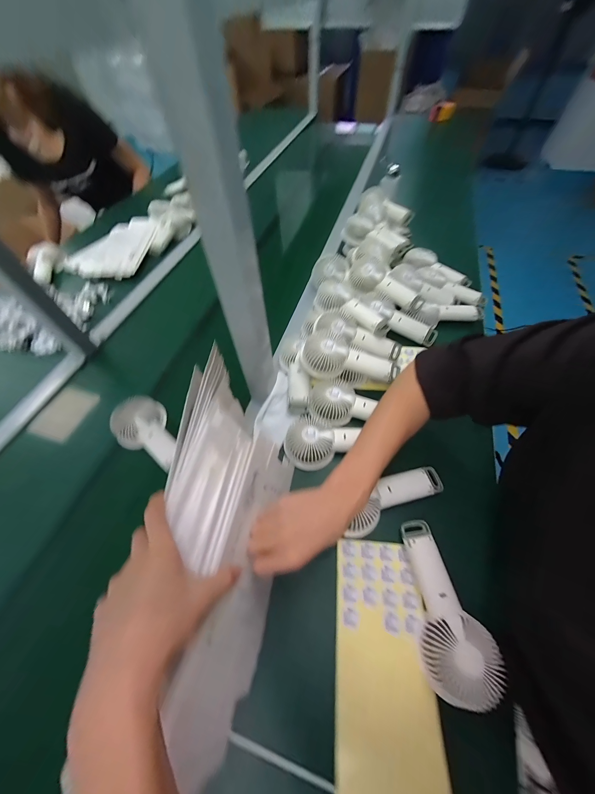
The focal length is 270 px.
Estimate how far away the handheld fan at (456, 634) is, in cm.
33.5
